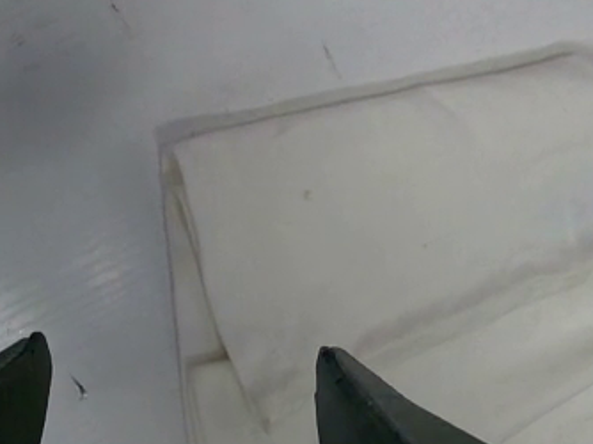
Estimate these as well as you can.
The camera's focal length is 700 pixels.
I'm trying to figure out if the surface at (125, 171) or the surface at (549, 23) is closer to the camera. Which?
the surface at (125, 171)
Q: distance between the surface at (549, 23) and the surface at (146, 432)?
25.4 centimeters
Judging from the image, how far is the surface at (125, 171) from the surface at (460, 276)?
16.6 centimeters
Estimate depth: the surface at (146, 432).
28.7 centimeters
